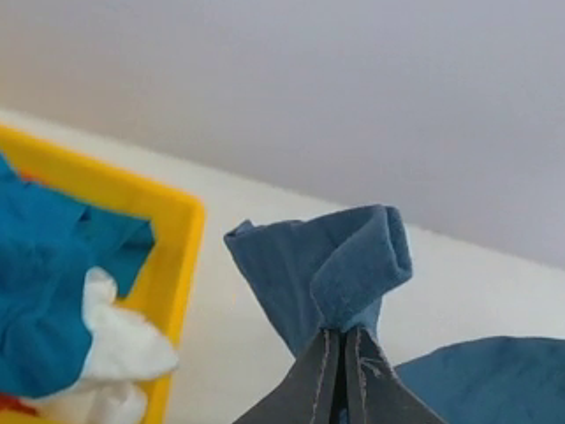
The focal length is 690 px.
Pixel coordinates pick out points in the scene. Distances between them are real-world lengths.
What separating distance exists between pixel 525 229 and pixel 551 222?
3.4 centimetres

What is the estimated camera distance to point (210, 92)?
0.673m

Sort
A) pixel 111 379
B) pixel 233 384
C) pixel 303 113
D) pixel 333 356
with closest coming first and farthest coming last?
pixel 333 356
pixel 111 379
pixel 233 384
pixel 303 113

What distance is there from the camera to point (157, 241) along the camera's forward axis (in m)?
0.646

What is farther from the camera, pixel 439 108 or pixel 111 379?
pixel 439 108

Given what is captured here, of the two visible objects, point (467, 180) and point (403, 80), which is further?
point (467, 180)

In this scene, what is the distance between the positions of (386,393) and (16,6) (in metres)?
0.580

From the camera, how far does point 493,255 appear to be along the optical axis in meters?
0.875

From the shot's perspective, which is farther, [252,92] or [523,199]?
[523,199]

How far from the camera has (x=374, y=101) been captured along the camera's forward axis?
685mm

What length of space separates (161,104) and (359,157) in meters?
0.211

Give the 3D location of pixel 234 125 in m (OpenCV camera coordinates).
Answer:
(-0.048, -0.083, 0.705)

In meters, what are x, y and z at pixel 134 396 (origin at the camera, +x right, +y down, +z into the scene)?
(-0.107, 0.134, 0.499)

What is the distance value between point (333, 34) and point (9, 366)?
0.379 m

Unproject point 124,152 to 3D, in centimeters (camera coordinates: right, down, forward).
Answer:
(-15.8, -5.7, 71.0)

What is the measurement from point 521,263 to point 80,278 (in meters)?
0.599

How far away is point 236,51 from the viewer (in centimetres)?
63.7

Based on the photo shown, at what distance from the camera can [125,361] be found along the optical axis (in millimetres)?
504

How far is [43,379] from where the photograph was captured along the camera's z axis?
448 millimetres

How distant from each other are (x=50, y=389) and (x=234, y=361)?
20.0cm

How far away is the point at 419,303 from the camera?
0.762 meters

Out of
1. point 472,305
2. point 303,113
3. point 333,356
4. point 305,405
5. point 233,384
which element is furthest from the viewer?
point 472,305

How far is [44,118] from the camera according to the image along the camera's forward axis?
68.8cm
